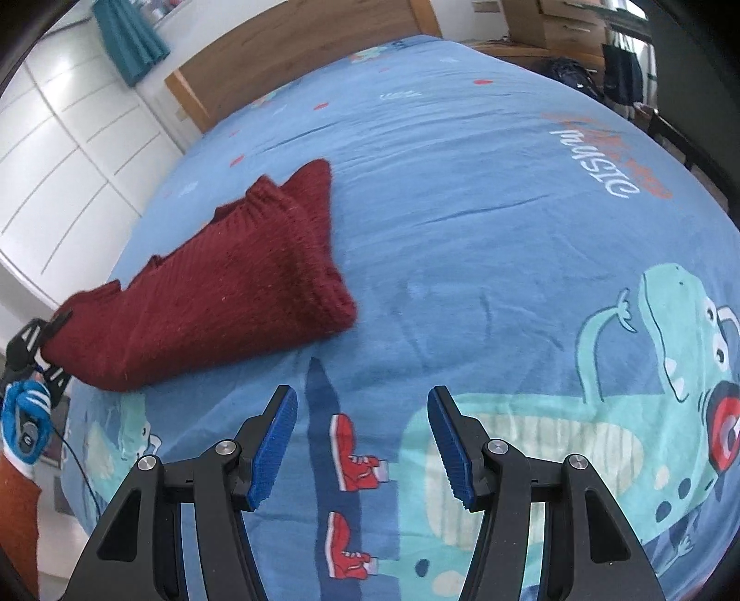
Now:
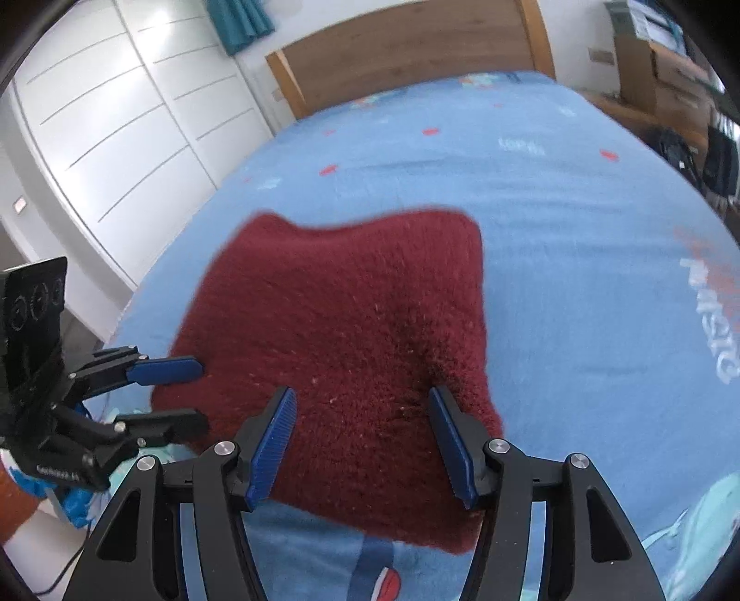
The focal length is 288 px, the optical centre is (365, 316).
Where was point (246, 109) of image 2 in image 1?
[154, 135]
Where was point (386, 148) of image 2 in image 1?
[283, 129]
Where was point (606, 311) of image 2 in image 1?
[477, 176]
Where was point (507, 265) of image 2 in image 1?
[385, 172]
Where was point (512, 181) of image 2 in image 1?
[389, 120]
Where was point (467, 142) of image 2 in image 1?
[352, 104]
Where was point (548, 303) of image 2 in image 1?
[423, 184]
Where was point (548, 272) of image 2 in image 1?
[420, 166]
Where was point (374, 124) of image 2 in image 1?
[272, 114]
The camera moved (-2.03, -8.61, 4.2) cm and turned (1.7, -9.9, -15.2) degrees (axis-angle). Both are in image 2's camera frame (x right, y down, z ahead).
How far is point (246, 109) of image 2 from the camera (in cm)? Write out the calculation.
Same point in image 1: (154, 135)
Lens distortion: too large to triangulate
Depth ≈ 141.3 cm
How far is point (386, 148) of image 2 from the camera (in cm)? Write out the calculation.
Same point in image 1: (283, 129)
Lens distortion: too large to triangulate
Depth ≈ 53.1 cm
